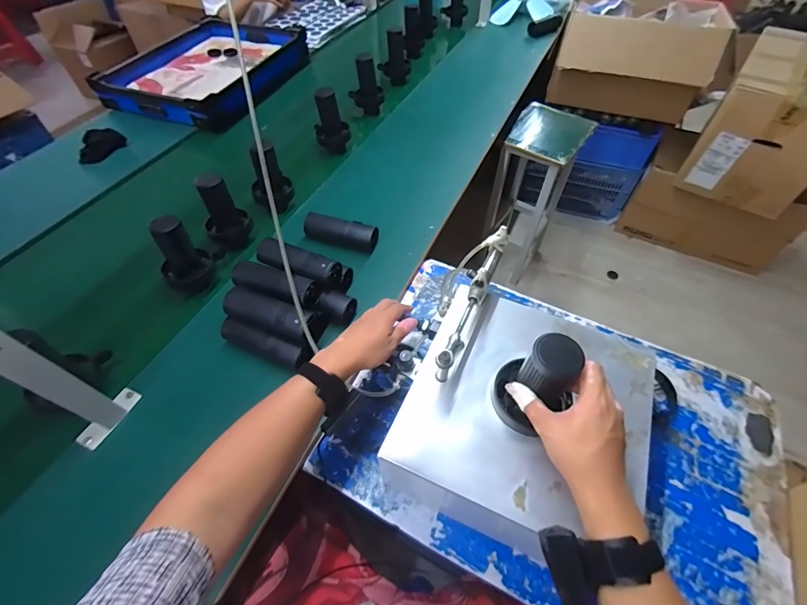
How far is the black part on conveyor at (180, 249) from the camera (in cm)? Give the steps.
Endpoints: (149, 223), (206, 289)
Actual size ≈ 16.9 cm
Size in the image = sqrt((206 - 149)^2 + (289 - 223)^2) = 87 px
Focal length ≈ 380 px
Depth = focal length * actual size / size in the image = 380 * 16.9 / 87 = 73.8 cm
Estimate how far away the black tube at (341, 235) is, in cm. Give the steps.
Endpoints: (304, 222), (377, 241)
Actual size ≈ 17.3 cm
Size in the image = sqrt((377 - 304)^2 + (241 - 222)^2) = 75 px
Depth = focal length * actual size / size in the image = 380 * 17.3 / 75 = 87.7 cm
